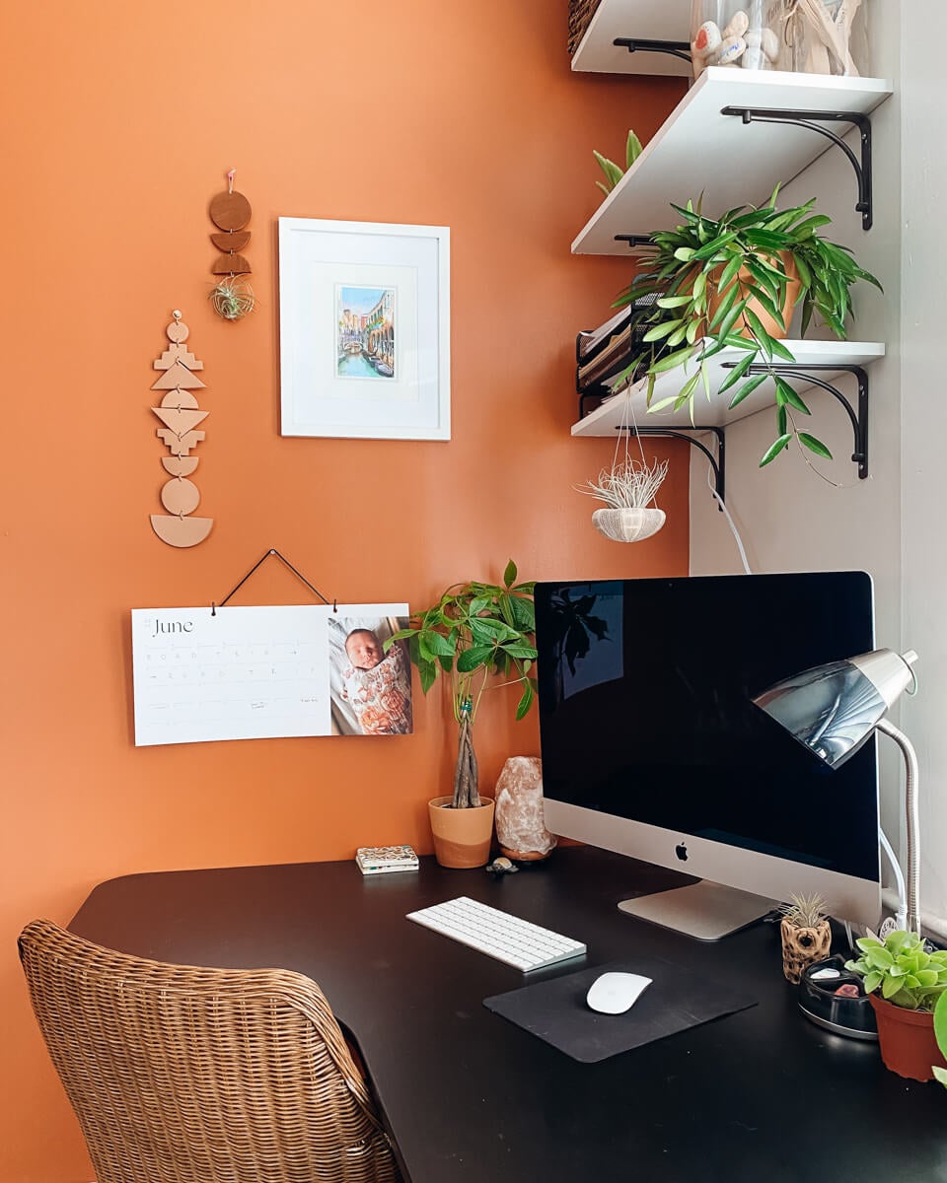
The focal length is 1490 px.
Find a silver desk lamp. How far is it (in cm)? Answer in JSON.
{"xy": [847, 726], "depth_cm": 176.9}
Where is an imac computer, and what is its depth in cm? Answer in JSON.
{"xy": [705, 738], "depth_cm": 211.9}
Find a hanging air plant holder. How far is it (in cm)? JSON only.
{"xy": [230, 255], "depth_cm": 253.5}
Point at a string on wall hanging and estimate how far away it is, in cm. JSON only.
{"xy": [180, 439], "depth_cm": 251.7}
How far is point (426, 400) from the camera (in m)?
2.602
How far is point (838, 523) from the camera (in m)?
2.189
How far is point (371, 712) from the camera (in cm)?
257.3
